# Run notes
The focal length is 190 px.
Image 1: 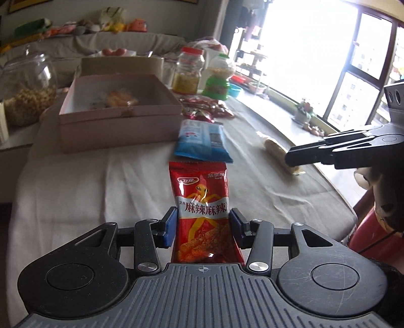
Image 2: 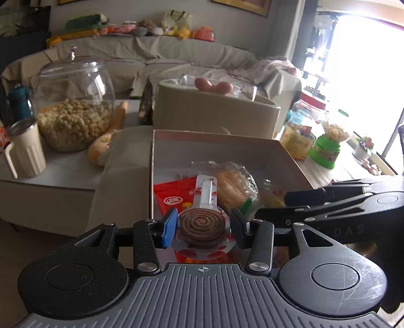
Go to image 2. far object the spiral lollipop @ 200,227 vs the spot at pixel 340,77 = spot at pixel 340,77
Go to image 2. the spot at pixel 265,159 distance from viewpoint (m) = 0.3
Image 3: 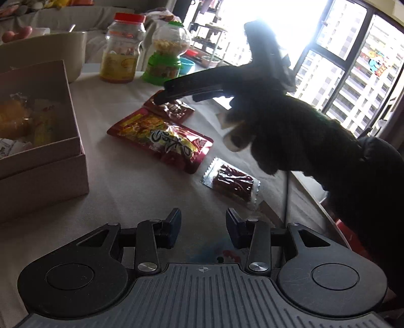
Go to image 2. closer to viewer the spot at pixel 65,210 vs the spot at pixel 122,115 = spot at pixel 65,210
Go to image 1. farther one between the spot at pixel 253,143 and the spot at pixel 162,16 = spot at pixel 162,16
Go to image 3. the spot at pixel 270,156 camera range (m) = 0.2
